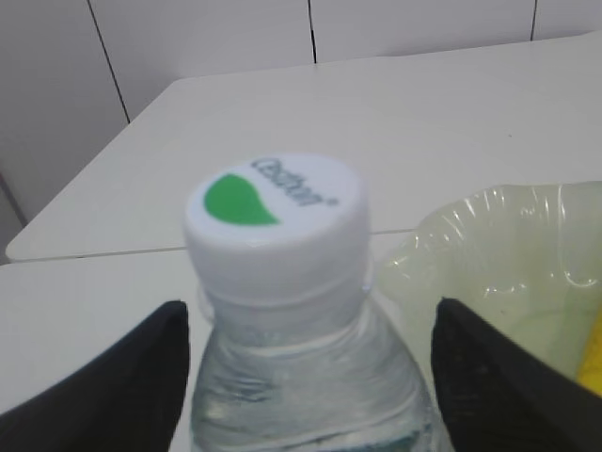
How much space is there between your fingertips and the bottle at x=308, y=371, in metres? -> Approximately 0.04 metres.
